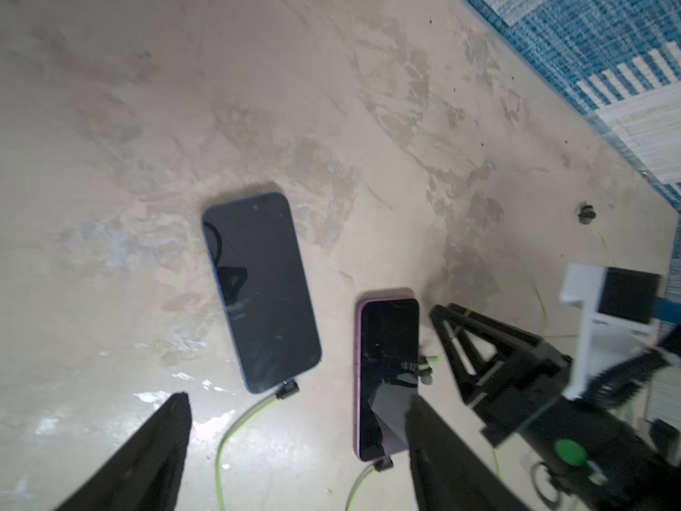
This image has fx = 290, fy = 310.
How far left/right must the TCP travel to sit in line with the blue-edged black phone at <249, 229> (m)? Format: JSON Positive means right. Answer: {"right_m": -0.042}
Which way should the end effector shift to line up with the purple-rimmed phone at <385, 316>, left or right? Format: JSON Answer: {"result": "right"}
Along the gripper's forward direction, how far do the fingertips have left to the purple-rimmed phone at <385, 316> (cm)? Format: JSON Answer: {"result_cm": 15.5}
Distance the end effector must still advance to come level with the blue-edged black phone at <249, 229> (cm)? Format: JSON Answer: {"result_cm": 14.3}
